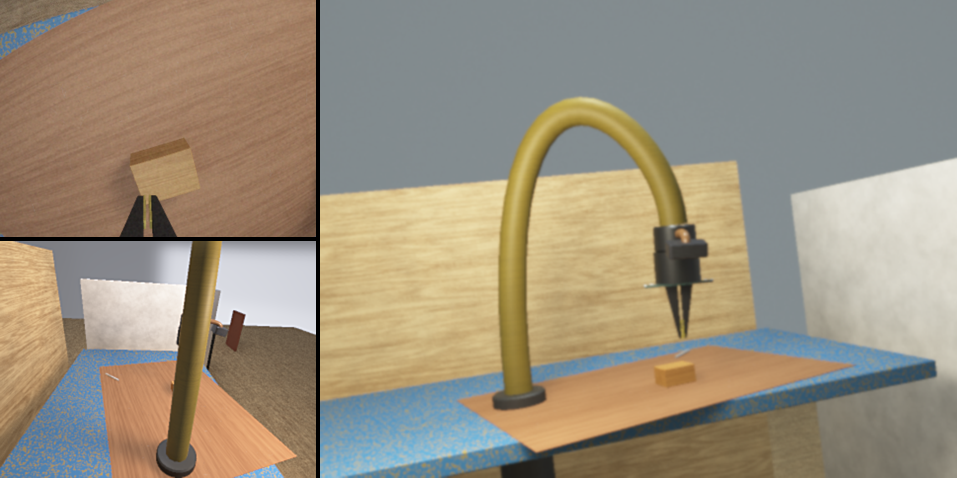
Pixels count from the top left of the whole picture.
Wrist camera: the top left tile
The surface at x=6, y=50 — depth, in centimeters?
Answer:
19.1 cm
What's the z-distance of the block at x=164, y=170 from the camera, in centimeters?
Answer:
20.1 cm
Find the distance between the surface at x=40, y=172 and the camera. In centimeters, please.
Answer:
22.3 cm
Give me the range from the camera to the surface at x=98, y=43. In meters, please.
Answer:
0.199 m
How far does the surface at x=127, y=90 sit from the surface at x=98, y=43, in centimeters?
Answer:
5.3 cm
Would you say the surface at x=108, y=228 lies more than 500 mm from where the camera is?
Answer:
nope
